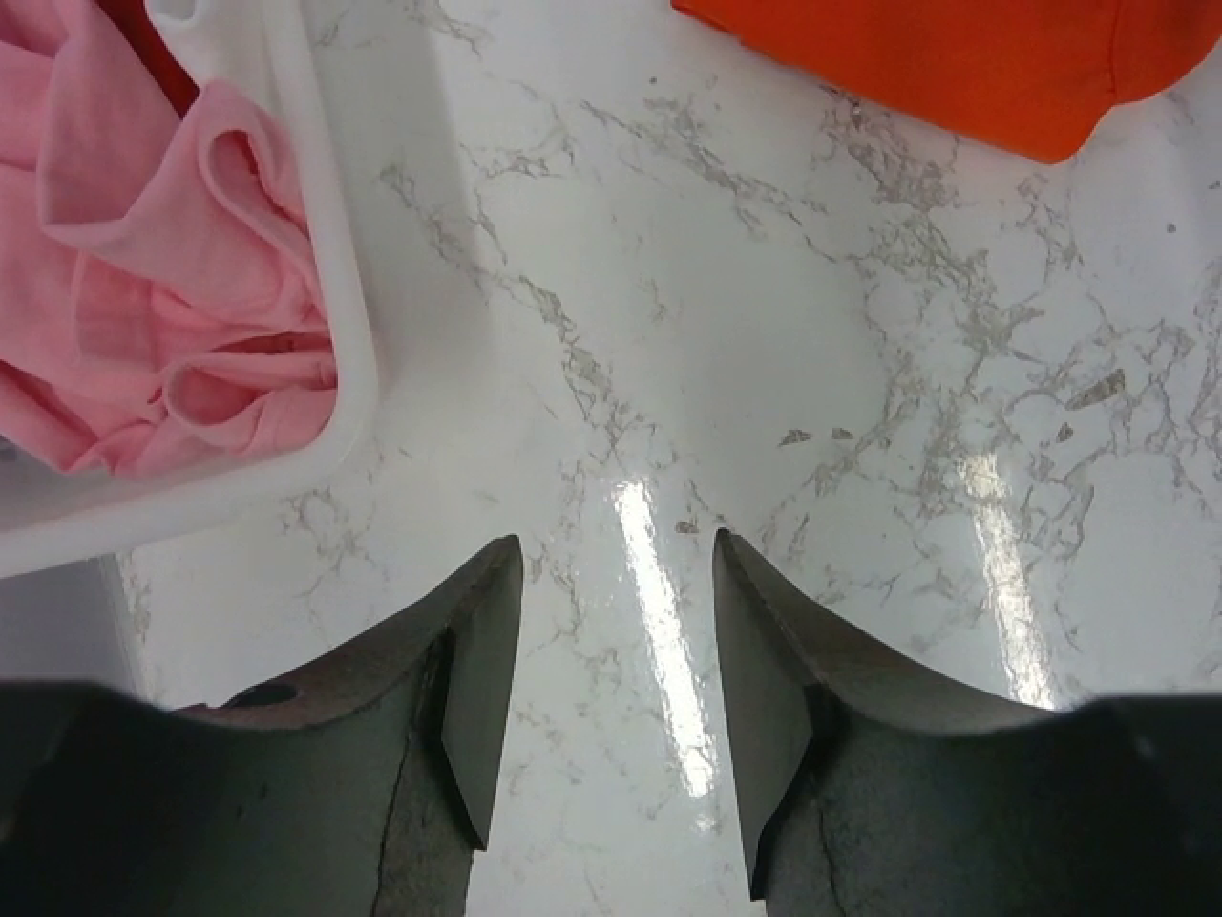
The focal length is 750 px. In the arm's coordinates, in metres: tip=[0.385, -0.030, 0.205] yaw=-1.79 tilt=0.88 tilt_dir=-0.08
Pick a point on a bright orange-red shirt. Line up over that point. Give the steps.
Bright orange-red shirt: pixel (1016, 75)
Where the gripper would land: (686, 499)
Gap right in the image ≈ 0.129 m
Gap up in the image ≈ 0.163 m
Image right, in the arm's axes = (cos(yaw), sin(yaw)) = (cos(-1.79), sin(-1.79)) = (-0.217, -0.976)
Image up, in the arm's axes = (-sin(yaw), cos(yaw)) = (0.976, -0.217)
Move = gap right × image right + gap up × image up = 0.129 × (-0.217, -0.976) + 0.163 × (0.976, -0.217) = (0.131, -0.161) m
New position = tip + move = (0.385, -0.030) + (0.131, -0.161) = (0.516, -0.191) m
Distance to move = √(0.131² + (-0.161)²) = 0.208 m
Lined up before moving (within 0.02 m)? 0.208 ≥ 0.02, so no
